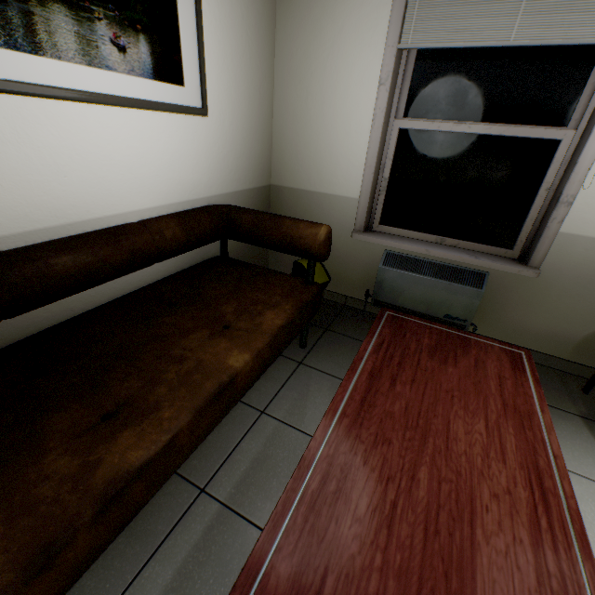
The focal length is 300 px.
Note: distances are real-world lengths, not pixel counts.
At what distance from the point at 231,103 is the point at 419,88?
1347 mm

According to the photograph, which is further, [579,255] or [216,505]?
[579,255]

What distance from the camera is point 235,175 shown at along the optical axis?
2.31 metres

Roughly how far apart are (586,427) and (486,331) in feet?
2.72

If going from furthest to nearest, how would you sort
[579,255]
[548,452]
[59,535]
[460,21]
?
[579,255] > [460,21] > [548,452] > [59,535]

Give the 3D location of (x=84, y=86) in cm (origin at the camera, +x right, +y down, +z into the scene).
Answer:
(-91, -90, 127)

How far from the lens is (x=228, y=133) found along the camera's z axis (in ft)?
6.93

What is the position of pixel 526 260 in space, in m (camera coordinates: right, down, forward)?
(1.64, -0.26, 2.13)

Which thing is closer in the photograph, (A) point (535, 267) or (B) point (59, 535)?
(B) point (59, 535)

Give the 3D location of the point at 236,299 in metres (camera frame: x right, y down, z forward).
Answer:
(-0.36, 0.01, 1.77)

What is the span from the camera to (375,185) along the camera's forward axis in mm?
2426

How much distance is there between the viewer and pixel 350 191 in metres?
2.48

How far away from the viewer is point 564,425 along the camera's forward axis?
183 centimetres

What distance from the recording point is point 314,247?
1840mm

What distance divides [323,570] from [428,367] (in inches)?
36.9

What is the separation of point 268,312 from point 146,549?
3.65ft

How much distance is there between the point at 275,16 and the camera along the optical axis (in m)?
2.21

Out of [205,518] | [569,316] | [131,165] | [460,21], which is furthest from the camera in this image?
[569,316]

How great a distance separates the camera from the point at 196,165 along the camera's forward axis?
1.94m

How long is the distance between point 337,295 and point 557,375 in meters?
1.81

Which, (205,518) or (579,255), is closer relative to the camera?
(205,518)

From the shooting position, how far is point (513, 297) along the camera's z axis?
2252mm

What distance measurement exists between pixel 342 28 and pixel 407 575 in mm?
2872
